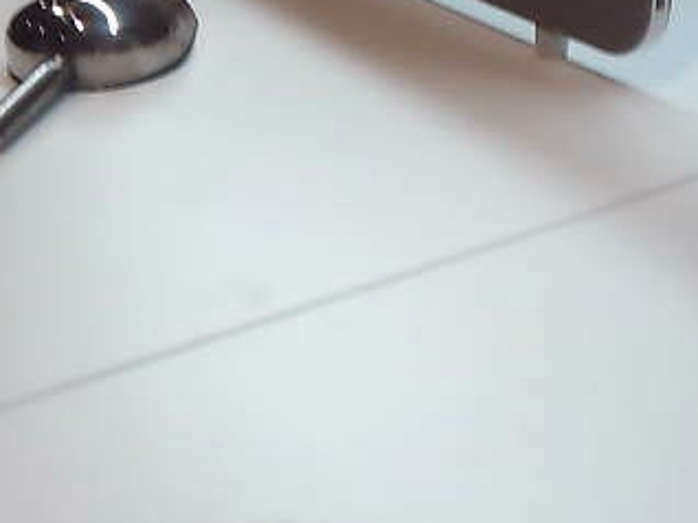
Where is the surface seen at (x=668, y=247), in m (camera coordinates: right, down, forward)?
(0.150, -0.007, 0.462)

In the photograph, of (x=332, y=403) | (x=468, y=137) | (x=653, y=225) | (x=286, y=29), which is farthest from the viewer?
(x=286, y=29)

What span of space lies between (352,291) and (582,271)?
0.11 meters

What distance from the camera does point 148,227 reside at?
20.16 inches

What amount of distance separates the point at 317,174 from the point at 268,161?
34 millimetres

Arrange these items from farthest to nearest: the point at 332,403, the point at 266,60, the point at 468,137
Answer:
the point at 266,60
the point at 468,137
the point at 332,403

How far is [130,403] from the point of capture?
389 millimetres

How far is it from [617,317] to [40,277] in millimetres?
264

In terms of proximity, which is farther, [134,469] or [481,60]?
[481,60]

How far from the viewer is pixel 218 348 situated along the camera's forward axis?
0.41 m

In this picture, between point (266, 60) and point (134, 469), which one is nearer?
point (134, 469)

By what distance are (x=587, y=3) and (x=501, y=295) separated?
273mm

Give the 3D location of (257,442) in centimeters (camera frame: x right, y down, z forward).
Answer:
(-3.3, 6.6, 36.2)

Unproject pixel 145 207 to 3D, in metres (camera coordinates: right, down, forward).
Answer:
(-0.106, -0.028, 0.532)

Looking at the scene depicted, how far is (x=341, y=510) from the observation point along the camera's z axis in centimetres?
32.9

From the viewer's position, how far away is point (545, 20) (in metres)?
0.67

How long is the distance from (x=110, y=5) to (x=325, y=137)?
0.689 feet

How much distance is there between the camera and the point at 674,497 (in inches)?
12.74

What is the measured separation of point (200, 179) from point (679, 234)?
257 millimetres

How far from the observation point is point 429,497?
0.33 m

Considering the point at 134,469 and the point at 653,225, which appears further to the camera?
the point at 653,225

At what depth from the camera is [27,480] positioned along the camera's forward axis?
1.166 feet

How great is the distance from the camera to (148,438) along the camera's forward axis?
14.55 inches
